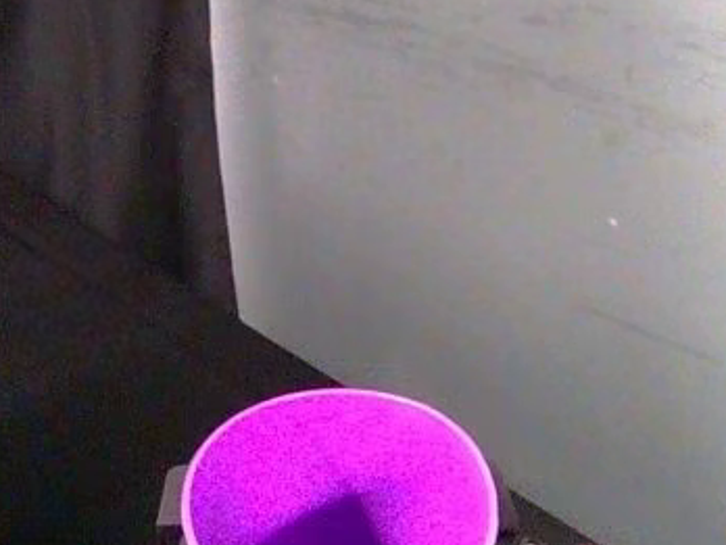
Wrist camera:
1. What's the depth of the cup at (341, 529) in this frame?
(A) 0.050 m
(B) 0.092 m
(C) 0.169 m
C
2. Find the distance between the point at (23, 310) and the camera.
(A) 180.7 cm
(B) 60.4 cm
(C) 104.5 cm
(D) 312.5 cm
B
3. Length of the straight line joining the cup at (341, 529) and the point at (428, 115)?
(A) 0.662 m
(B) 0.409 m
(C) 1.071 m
A
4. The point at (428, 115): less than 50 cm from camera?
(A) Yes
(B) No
B
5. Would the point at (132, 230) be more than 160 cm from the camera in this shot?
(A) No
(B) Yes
A
